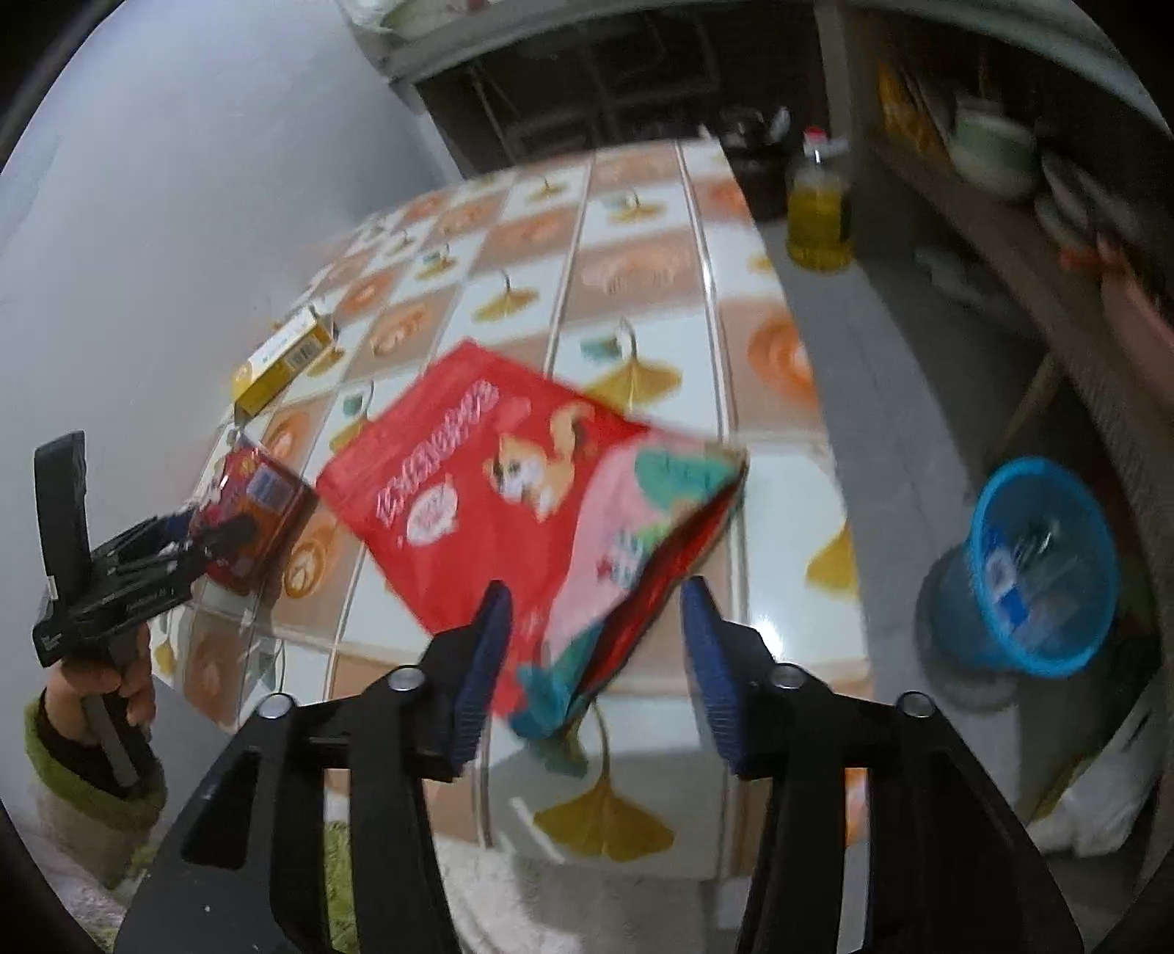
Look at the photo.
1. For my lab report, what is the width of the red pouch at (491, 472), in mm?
132mm
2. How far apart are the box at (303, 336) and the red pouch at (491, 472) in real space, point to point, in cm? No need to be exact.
30cm
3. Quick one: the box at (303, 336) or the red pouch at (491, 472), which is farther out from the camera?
the box
